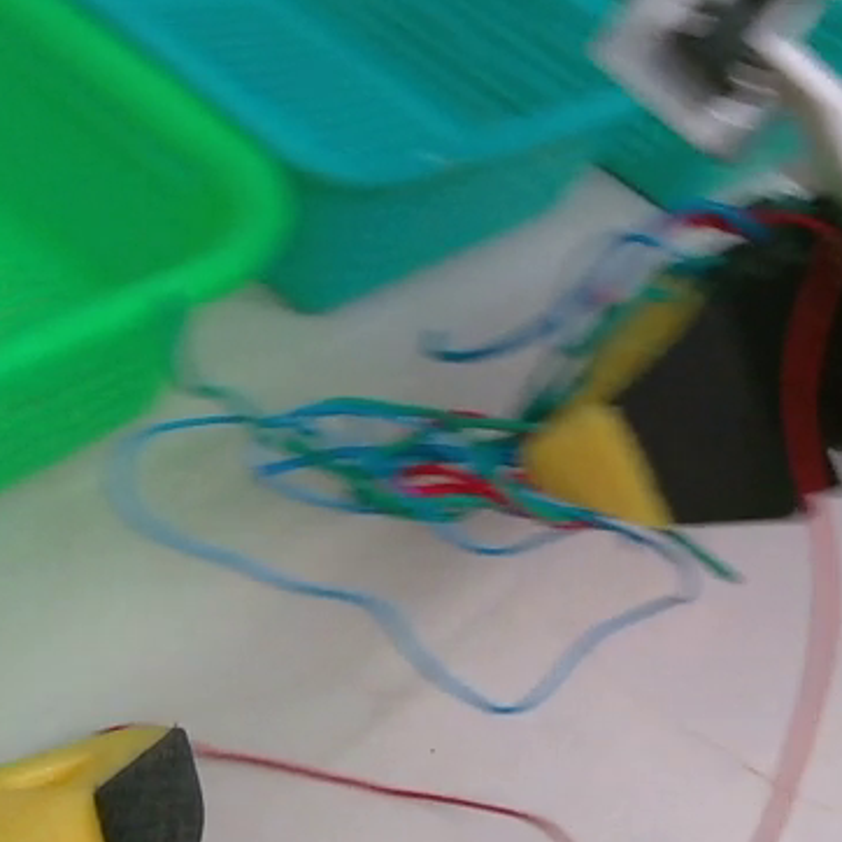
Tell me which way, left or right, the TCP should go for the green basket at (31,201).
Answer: Hmm, left.
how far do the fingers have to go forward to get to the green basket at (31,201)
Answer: It's 308 mm.
